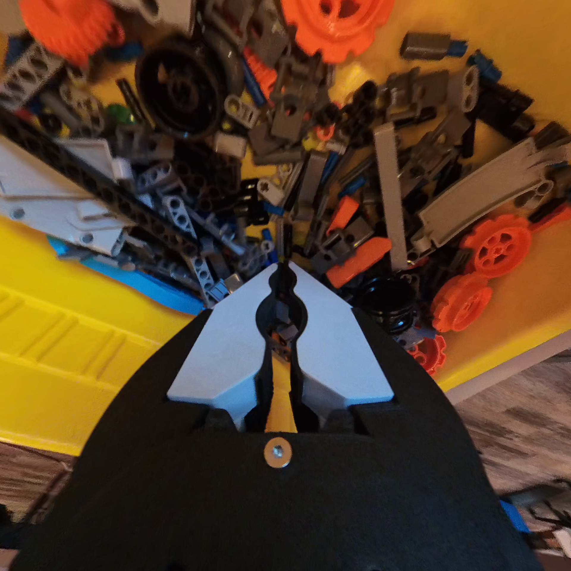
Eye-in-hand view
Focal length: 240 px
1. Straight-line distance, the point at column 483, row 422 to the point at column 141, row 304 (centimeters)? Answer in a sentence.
The segment joining the point at column 483, row 422 and the point at column 141, row 304 has a length of 233.2 cm.
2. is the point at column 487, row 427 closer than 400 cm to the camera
yes
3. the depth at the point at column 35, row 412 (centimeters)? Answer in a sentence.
The point at column 35, row 412 is at a depth of 9.3 cm.
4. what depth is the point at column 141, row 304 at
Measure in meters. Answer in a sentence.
The z-distance from the camera to the point at column 141, row 304 is 0.143 m.
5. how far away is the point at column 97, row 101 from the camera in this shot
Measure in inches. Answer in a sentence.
The point at column 97, row 101 has a depth from the camera of 4.2 in.
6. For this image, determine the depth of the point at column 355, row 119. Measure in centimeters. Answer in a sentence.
The estimated depth of the point at column 355, row 119 from the camera is 10.1 cm.
